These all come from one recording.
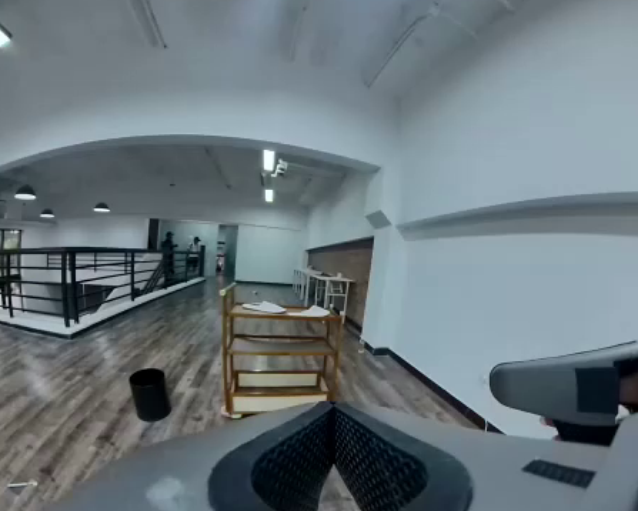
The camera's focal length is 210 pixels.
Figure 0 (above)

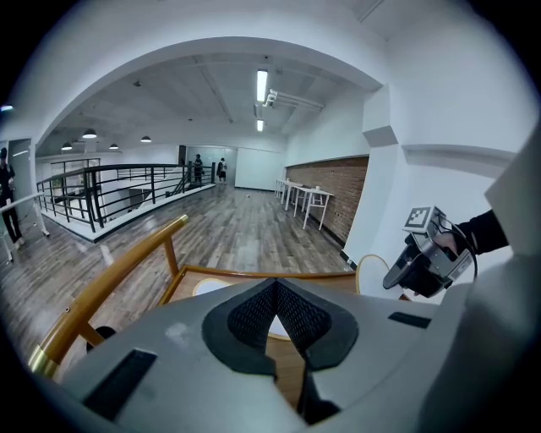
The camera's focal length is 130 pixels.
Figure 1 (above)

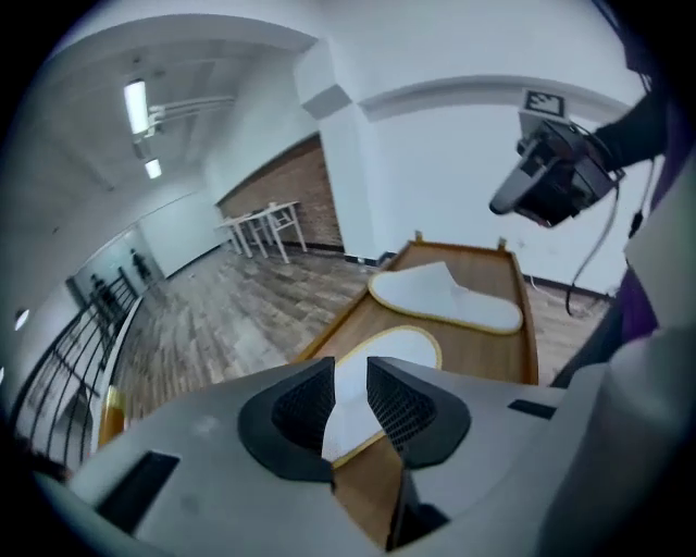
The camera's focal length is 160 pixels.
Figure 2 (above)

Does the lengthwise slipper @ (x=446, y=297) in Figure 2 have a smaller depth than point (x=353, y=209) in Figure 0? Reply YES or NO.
YES

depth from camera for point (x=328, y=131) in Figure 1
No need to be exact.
2.3 m

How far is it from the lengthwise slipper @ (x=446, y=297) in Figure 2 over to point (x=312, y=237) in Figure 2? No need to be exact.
2.3 m

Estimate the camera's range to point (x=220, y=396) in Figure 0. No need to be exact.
1.3 m

